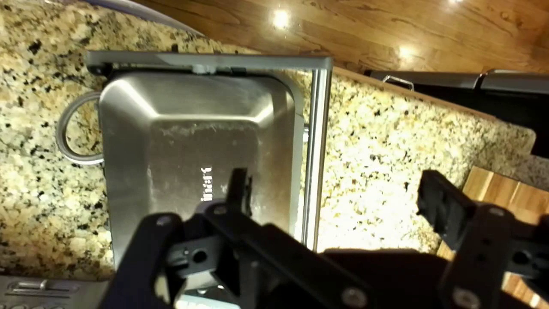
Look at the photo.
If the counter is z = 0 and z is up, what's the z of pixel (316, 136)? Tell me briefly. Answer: Its height is 20.8cm.
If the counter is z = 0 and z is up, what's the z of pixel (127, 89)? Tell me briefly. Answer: Its height is 14.0cm.
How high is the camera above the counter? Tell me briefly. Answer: It's 51.5cm up.
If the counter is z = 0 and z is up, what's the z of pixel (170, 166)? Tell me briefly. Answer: It's 16.1cm up.
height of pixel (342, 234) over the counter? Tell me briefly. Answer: Its height is 0.0cm.
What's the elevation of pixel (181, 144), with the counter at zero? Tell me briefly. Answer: It's 16.2cm up.
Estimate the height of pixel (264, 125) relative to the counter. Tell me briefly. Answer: It's 14.8cm up.
